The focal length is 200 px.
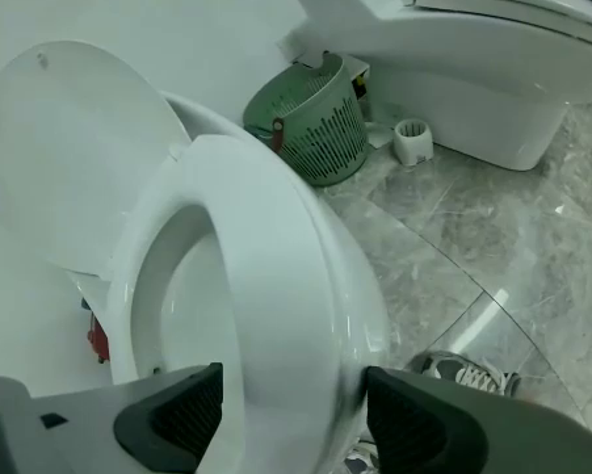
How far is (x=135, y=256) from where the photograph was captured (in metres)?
0.26

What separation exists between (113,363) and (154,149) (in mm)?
323

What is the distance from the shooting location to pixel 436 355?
1.077 ft

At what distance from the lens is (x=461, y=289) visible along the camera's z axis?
374 mm

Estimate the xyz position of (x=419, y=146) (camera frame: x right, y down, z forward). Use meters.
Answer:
(0.352, -0.271, 0.513)

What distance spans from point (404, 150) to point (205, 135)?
54.5 centimetres

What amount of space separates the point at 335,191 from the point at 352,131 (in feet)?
0.65

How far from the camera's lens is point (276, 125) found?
1.480ft

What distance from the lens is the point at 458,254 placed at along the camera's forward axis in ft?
1.34

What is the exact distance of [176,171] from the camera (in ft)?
0.83

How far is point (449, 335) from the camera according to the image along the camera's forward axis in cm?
34.4

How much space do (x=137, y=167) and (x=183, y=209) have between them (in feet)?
0.45

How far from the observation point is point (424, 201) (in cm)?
50.8

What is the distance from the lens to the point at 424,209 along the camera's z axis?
1.637 ft

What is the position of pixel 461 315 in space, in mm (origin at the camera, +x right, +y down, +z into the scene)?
(376, 162, 349)

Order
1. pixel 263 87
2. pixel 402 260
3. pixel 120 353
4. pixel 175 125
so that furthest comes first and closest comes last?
pixel 263 87, pixel 402 260, pixel 175 125, pixel 120 353

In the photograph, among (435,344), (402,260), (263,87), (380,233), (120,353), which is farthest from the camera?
(263,87)

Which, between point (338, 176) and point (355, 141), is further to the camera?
point (338, 176)

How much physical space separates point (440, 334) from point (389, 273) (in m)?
0.19

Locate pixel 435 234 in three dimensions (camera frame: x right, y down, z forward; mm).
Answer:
(358, -17, 458)

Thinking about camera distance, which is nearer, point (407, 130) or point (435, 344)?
point (435, 344)

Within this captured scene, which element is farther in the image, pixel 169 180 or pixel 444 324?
pixel 444 324

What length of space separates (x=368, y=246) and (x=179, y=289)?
0.47 meters
